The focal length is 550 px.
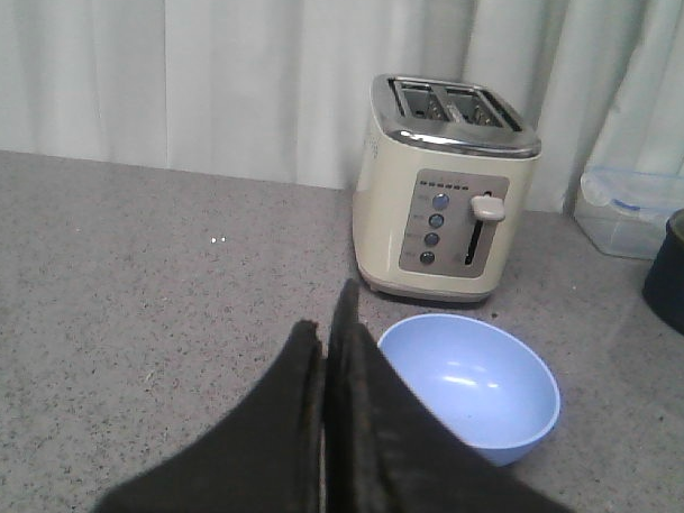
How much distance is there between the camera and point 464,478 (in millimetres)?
66

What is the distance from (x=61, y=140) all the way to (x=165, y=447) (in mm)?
533

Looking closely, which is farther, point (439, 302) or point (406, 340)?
point (439, 302)

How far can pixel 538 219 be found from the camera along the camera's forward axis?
0.777 m

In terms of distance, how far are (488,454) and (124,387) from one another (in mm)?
272

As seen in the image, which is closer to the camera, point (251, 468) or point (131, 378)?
point (251, 468)

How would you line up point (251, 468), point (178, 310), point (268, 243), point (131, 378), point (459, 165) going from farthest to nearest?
point (268, 243) → point (178, 310) → point (459, 165) → point (131, 378) → point (251, 468)

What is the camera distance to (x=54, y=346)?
45.9 centimetres

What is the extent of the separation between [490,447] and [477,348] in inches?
4.73

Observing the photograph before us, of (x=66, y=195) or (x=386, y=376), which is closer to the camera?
(x=386, y=376)

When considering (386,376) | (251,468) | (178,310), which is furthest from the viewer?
(178,310)

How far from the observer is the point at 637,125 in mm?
736

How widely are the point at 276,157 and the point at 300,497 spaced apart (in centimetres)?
72.8

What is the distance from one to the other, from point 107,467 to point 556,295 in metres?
0.471

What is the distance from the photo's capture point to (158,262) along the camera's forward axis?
1.899ft

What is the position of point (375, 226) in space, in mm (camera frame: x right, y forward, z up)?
(32, 527, 29)

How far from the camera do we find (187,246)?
2.001ft

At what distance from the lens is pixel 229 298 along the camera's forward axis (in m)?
0.539

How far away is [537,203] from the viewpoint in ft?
2.602

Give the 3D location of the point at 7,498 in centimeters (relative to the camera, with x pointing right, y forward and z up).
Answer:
(-20.7, 34.5, -14.9)

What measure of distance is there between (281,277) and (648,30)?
20.89 inches

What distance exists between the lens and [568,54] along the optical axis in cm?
67.6

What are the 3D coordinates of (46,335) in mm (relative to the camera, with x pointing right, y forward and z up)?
(-250, 469, -66)
